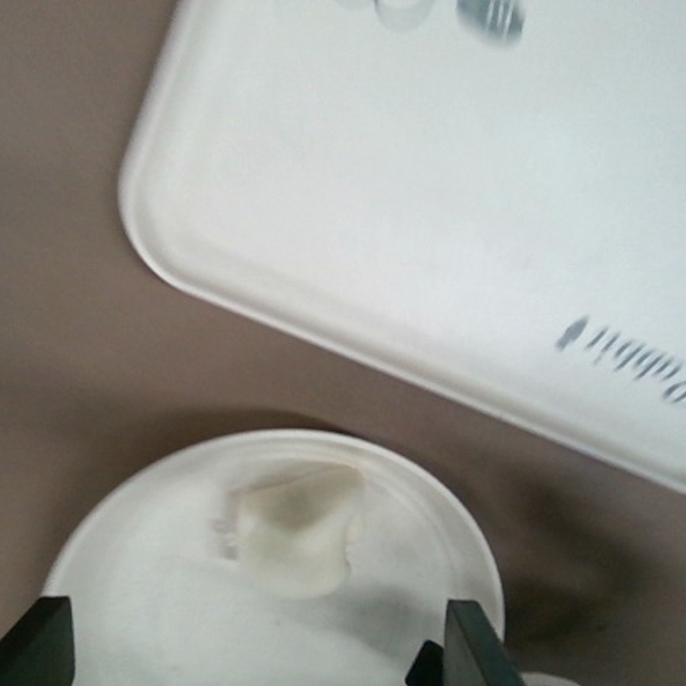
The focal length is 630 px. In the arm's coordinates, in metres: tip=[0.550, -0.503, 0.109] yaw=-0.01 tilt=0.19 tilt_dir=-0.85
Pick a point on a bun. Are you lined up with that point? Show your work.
Bun: at (299, 528)
Spot straight below the gripper: (242, 492)
Offset right in the picture ≈ 0.022 m
Offset up in the picture ≈ -0.016 m
Picture right, in the arm's axes = (cos(yaw), sin(yaw)) = (cos(-0.01), sin(-0.01)) = (1.000, -0.010)
Picture up, in the arm's axes = (-sin(yaw), cos(yaw)) = (0.010, 1.000)
Move = offset right × picture right + offset up × picture up = 0.022 × (1.000, -0.010) + (-0.016) × (0.010, 1.000) = (0.022, -0.016) m
Target = tip + move = (0.550, -0.503) + (0.022, -0.016) = (0.572, -0.519) m
Length of the move = √(0.022² + (-0.016)²) = 0.027 m
Lined up (within 0.02 m)? 0.027 ≥ 0.02, so no
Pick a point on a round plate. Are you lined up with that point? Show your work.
Round plate: at (162, 667)
Spot straight below the gripper: (242, 492)
Offset right in the picture ≈ -0.040 m
Offset up in the picture ≈ -0.084 m
Picture right, in the arm's axes = (cos(yaw), sin(yaw)) = (cos(-0.01), sin(-0.01)) = (1.000, -0.010)
Picture up, in the arm's axes = (-sin(yaw), cos(yaw)) = (0.010, 1.000)
Move = offset right × picture right + offset up × picture up = -0.040 × (1.000, -0.010) + (-0.084) × (0.010, 1.000) = (-0.041, -0.084) m
Target = tip + move = (0.550, -0.503) + (-0.041, -0.084) = (0.509, -0.587) m
Length of the move = √((-0.041)² + (-0.084)²) = 0.093 m
Lined up (within 0.02 m)? 0.093 ≥ 0.02, so no
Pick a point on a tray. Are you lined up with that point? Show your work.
Tray: at (424, 212)
Spot straight below the gripper: (242, 492)
Offset right in the picture ≈ 0.076 m
Offset up in the picture ≈ 0.112 m
Picture right, in the arm's axes = (cos(yaw), sin(yaw)) = (cos(-0.01), sin(-0.01)) = (1.000, -0.010)
Picture up, in the arm's axes = (-sin(yaw), cos(yaw)) = (0.010, 1.000)
Move = offset right × picture right + offset up × picture up = 0.076 × (1.000, -0.010) + 0.112 × (0.010, 1.000) = (0.077, 0.111) m
Target = tip + move = (0.550, -0.503) + (0.077, 0.111) = (0.627, -0.392) m
Length of the move = √(0.077² + 0.111²) = 0.135 m
Lined up (within 0.02 m)? 0.135 ≥ 0.02, so no
